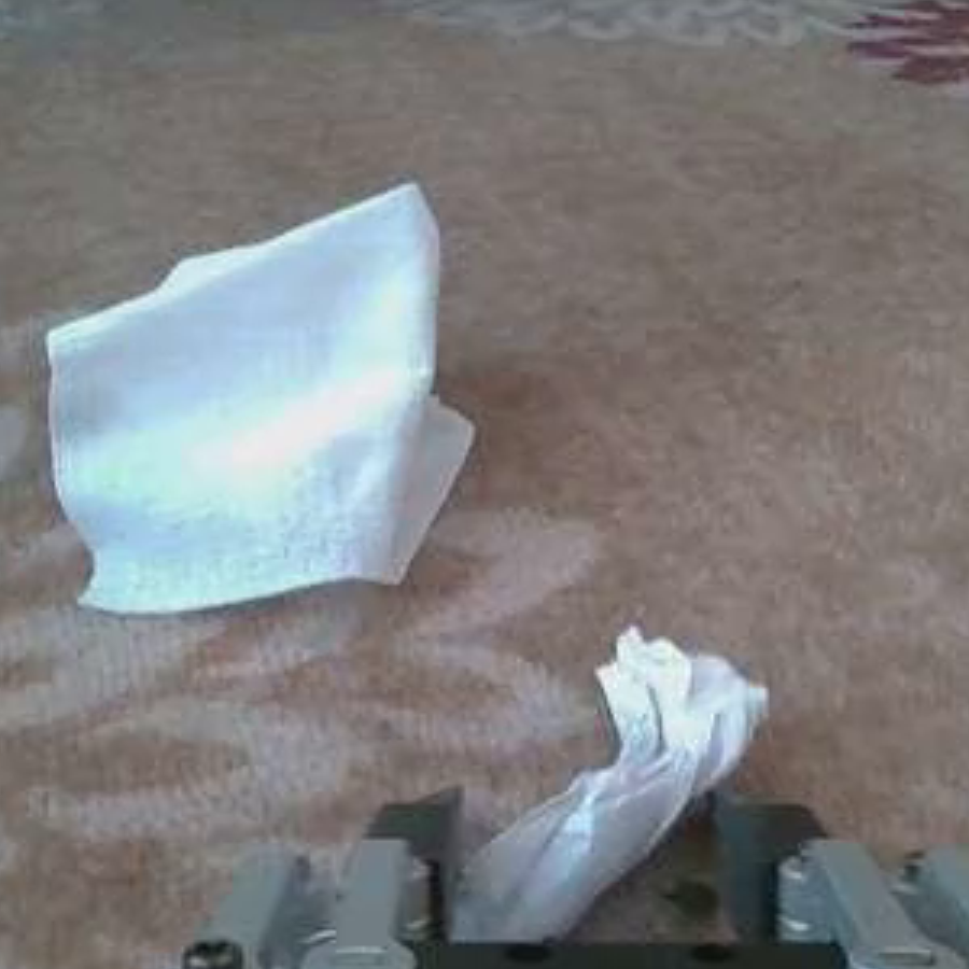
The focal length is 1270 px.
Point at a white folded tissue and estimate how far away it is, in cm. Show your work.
Pixel: (260, 444)
Endpoints: (50, 445), (435, 377)
Apparent size = √((435 - 50)² + (445 - 377)²) = 391 px
True size ≈ 8.8 cm
Distance from the camera = focal length · true size / apparent size = 1270 · 8.8 / 391 = 28.6 cm
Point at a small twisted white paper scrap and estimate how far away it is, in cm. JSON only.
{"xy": [641, 731], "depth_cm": 22.6}
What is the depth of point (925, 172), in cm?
48.4
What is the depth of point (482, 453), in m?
0.327
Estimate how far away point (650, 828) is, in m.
0.207
